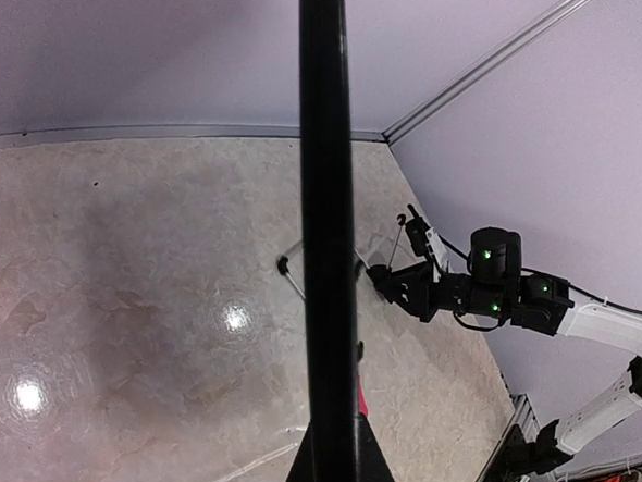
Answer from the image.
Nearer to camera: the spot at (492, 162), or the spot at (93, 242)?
the spot at (93, 242)
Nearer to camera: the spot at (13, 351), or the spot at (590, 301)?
the spot at (13, 351)
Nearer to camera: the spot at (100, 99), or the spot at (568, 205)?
the spot at (100, 99)
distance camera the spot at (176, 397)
34.6 cm
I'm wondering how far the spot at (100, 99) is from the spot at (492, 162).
76.5 cm
